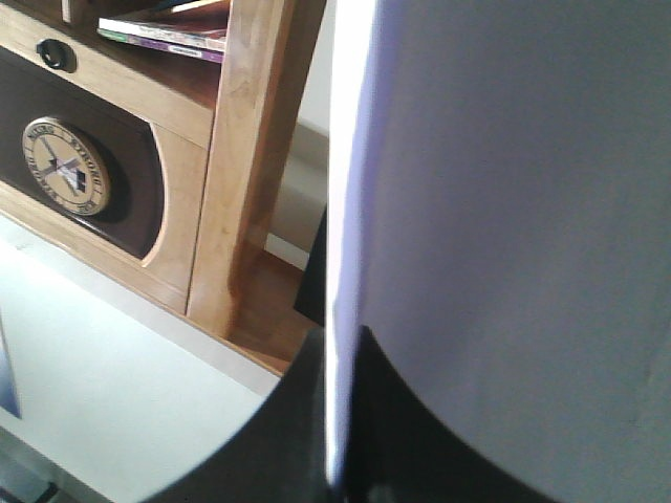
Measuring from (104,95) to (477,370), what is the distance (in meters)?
0.590

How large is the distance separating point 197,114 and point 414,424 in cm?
56.9

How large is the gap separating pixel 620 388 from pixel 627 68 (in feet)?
0.418

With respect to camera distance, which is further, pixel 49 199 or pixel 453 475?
pixel 49 199

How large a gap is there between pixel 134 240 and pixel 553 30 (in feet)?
2.366

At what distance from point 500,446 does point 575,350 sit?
0.058 m

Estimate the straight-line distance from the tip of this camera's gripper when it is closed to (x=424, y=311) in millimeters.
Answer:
105

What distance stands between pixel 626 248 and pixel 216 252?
1.969 ft

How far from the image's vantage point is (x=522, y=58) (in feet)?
0.635

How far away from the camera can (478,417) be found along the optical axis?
8.88 inches

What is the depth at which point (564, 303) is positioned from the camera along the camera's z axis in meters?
0.203

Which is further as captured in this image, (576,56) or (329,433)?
(576,56)

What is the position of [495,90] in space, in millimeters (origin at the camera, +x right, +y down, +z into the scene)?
(60, -54, 193)

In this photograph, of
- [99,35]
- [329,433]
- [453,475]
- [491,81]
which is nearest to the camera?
[453,475]

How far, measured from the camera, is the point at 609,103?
0.195m

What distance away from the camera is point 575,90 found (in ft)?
0.634

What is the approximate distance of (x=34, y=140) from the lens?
0.744 metres

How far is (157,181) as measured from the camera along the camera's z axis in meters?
0.690

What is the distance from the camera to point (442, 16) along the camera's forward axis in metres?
0.214

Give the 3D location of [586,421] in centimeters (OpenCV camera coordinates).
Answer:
(10.3, 7.7, 21.3)

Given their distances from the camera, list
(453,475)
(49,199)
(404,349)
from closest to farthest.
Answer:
(453,475), (404,349), (49,199)

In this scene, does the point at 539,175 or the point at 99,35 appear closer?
the point at 539,175

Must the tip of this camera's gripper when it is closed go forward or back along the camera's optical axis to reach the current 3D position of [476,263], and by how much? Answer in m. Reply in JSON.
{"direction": "forward", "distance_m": 0.089}

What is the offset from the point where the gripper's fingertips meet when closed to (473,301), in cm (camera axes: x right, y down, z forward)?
(5.6, -0.3, 8.8)

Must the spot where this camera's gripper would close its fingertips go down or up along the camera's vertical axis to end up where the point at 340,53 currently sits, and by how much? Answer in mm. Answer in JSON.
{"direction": "up", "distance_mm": 69}

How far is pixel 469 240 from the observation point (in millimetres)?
210

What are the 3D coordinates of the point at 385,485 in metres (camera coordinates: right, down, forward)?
(0.006, 0.030, 0.061)
